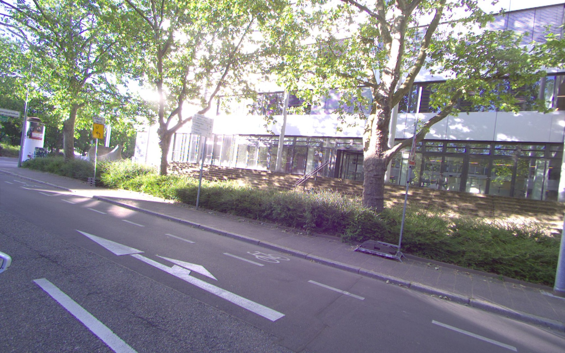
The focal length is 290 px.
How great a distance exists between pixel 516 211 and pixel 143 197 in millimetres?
16020

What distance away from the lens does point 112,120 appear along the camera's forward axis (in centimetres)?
2091

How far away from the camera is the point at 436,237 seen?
24.2 ft

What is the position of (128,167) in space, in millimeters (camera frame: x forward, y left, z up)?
(14987, 8033, 845)

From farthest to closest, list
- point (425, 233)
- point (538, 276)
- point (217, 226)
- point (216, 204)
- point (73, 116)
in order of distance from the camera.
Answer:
1. point (73, 116)
2. point (216, 204)
3. point (217, 226)
4. point (425, 233)
5. point (538, 276)

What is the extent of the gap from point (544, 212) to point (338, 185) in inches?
362

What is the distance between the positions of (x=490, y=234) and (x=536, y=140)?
1277 centimetres

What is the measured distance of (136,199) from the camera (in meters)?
12.2

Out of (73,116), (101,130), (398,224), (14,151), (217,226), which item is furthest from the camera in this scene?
(14,151)

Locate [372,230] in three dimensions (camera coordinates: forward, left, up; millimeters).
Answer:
(8030, -2457, -1216)

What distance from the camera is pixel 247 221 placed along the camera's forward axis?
10.1m

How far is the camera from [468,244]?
23.7 feet

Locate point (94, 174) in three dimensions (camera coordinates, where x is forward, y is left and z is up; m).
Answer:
(15.65, 10.21, 0.51)

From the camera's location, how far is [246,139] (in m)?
28.4

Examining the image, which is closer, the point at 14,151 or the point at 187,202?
the point at 187,202

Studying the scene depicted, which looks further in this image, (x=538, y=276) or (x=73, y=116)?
(x=73, y=116)

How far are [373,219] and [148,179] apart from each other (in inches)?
426

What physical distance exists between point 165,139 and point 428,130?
36.9 feet

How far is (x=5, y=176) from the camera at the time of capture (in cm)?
1637

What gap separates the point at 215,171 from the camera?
22.1 meters

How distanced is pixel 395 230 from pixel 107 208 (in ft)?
30.0

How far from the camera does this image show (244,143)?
92.4ft
